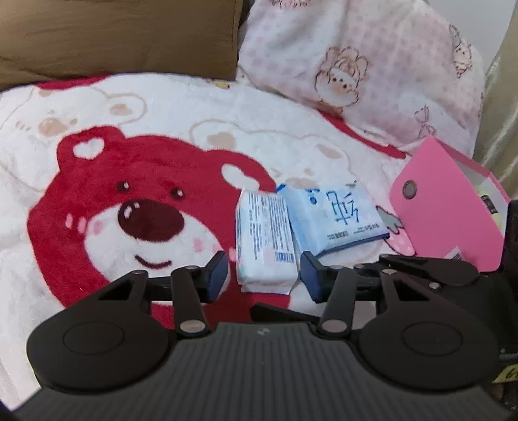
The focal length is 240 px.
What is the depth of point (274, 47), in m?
0.351
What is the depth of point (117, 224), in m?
0.161
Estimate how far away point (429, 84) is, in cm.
38.1
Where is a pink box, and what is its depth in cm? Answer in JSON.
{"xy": [444, 207], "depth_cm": 21.9}
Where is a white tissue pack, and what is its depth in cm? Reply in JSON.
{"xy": [264, 240], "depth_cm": 18.2}
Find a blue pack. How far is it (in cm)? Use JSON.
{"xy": [333, 217], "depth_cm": 22.5}
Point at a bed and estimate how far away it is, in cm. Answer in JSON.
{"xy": [194, 107], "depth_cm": 29.5}
